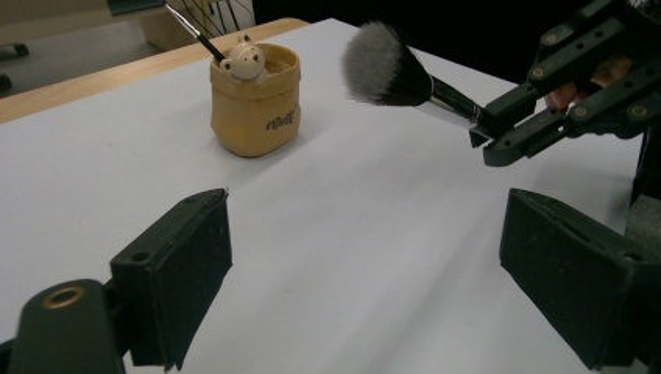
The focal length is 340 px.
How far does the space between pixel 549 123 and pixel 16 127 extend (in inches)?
17.21

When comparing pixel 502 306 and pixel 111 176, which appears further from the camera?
pixel 111 176

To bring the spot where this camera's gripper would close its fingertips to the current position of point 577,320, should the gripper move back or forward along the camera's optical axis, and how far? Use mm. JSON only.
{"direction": "back", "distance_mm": 44}

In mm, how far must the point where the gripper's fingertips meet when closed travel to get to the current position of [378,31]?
57

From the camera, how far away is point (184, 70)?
43.1cm

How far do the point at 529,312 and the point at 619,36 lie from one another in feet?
0.56

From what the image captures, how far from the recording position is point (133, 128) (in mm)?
334

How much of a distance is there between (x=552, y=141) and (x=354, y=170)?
16.8 centimetres

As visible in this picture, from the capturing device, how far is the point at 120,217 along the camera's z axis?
254 mm

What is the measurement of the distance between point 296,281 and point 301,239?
3.5 cm

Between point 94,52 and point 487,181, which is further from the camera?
point 94,52

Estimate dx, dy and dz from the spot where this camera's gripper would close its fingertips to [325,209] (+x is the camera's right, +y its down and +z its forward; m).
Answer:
(-0.014, 0.011, 0.163)

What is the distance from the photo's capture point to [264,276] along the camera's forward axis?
22.8cm

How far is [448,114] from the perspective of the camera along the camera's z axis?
0.461 ft

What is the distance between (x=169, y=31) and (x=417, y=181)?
5.919 feet

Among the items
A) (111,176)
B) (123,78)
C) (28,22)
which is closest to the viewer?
(111,176)

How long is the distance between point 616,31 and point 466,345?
18.9cm

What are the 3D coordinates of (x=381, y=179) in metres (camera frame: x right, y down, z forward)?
(0.046, -0.006, 0.309)

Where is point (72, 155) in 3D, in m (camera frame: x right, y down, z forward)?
(-0.230, -0.028, 0.299)

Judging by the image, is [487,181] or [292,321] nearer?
[292,321]

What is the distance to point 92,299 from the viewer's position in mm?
60

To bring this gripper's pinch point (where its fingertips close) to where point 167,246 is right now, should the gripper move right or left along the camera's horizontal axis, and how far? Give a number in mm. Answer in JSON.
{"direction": "left", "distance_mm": 43}

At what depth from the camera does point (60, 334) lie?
53 millimetres

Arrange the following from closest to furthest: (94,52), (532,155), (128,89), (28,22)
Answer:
(532,155)
(128,89)
(28,22)
(94,52)

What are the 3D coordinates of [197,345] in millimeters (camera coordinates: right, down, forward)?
(-77, 91, 193)

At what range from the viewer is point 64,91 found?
0.41 meters

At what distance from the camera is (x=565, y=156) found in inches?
14.03
